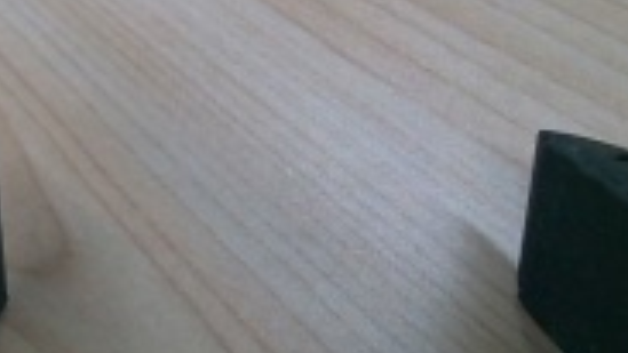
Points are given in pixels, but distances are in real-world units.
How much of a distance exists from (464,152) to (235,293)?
42 mm

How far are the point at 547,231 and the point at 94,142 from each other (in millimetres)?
65

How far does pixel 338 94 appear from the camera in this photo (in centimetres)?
12.2

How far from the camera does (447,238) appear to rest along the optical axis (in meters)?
0.113

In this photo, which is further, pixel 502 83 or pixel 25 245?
pixel 502 83

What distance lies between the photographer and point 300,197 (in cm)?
11.3

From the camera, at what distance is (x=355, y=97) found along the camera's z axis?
0.122 m

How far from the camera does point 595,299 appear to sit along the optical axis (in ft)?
0.277

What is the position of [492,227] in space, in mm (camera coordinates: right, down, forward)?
(26, 7, 115)

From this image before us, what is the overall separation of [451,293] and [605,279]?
0.098 feet

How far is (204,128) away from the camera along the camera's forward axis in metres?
0.116

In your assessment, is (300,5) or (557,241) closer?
(557,241)

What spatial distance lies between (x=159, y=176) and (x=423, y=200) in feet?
0.130

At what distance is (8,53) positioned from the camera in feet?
0.383

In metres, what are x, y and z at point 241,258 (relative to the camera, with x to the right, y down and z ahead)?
(-0.011, 0.012, 0.107)

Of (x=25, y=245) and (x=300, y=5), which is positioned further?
(x=300, y=5)

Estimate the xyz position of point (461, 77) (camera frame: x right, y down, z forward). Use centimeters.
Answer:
(2.4, -1.6, 12.6)

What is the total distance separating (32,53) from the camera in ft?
0.385

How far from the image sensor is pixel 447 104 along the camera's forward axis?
12.3 cm
